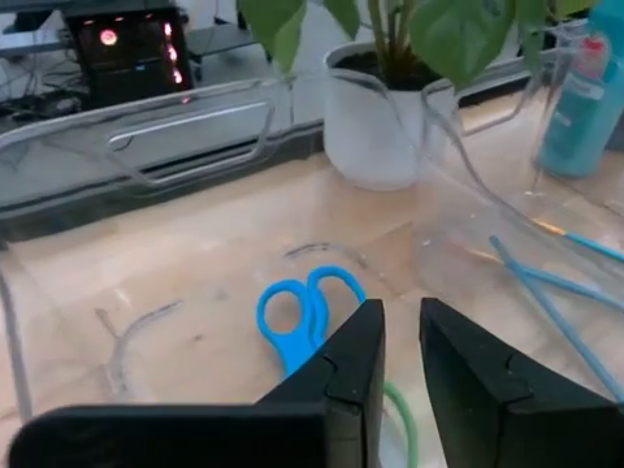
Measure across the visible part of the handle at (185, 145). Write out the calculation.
Actual span ≈ 12.1 cm
Edges: (115, 162), (271, 126)
Span in pixels = √((271 − 115)² + (162 − 126)²) = 160 px
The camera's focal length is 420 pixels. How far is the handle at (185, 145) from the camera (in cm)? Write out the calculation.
Distance = focal length × actual span ÷ span in pixels = 420 × 12.1 ÷ 160 = 31.8 cm
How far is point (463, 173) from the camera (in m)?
0.34
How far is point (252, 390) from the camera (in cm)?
19.6
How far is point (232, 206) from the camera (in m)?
0.30
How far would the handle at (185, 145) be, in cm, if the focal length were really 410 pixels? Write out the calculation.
Distance = focal length × actual span ÷ span in pixels = 410 × 12.1 ÷ 160 = 31.0 cm
